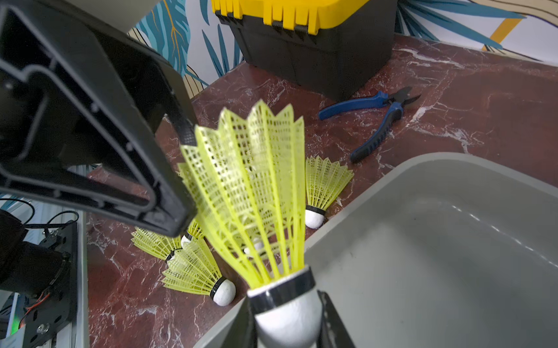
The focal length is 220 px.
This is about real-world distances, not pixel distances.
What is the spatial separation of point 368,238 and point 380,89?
25.7 centimetres

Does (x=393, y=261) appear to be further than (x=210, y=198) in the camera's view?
Yes

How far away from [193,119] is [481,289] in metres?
0.271

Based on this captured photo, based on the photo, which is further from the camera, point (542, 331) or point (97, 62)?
point (542, 331)

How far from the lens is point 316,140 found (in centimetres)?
36.2

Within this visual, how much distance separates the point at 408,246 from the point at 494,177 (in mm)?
97

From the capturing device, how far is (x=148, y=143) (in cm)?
8.3

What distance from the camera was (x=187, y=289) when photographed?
0.888 ft

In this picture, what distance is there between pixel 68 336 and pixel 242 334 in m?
0.402

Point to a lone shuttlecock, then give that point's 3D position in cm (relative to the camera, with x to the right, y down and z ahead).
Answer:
(323, 188), at (5.5, 1.6, 26.6)

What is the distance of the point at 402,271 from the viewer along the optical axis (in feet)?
0.720

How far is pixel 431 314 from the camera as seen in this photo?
19.4cm

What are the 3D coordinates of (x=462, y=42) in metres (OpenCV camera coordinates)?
(0.336, -0.223, 0.396)

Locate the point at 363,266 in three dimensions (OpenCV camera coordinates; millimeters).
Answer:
(92, 93, 234)

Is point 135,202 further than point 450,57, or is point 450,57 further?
point 450,57

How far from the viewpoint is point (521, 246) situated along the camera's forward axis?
7.71 inches

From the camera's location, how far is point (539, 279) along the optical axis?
0.182 meters

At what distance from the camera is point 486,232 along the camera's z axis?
212 mm
